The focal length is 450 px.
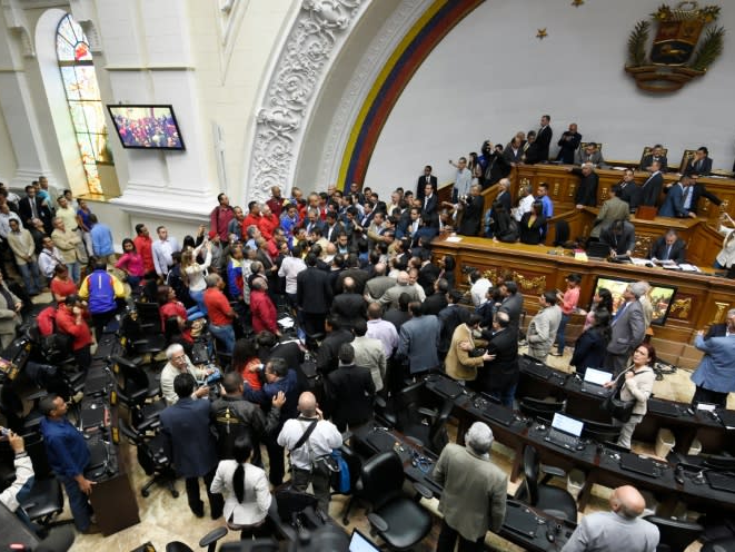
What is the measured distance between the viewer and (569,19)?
9.82 m

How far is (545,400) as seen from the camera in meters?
4.64

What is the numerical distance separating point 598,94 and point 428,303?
26.9 ft

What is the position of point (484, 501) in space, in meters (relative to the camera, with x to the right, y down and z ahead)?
(0.72, 1.39, 2.76)

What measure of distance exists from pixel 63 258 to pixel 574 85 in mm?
10983

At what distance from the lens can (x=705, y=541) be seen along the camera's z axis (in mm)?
3297

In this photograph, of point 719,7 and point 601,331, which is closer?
point 601,331

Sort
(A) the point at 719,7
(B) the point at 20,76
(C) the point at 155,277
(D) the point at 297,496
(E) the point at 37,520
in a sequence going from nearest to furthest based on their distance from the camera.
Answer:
1. (D) the point at 297,496
2. (E) the point at 37,520
3. (C) the point at 155,277
4. (A) the point at 719,7
5. (B) the point at 20,76

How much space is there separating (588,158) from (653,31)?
2.86 metres

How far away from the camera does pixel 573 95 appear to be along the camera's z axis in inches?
406

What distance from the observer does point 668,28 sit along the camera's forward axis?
29.3ft

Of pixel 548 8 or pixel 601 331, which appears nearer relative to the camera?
pixel 601 331

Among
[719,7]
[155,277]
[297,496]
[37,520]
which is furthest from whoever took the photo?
[719,7]

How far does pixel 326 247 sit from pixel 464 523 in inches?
176

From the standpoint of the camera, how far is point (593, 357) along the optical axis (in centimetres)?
466

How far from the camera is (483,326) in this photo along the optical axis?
5082mm

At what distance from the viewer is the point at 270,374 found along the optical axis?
370 cm

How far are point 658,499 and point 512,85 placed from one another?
9560mm

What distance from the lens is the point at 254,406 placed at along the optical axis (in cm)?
351

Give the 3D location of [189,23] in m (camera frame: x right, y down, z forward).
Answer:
(-3.19, -4.53, 8.27)

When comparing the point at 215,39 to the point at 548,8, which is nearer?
the point at 215,39

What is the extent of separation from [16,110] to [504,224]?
11248 millimetres

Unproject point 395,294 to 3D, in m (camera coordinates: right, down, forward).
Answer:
(0.33, 0.21, 5.26)
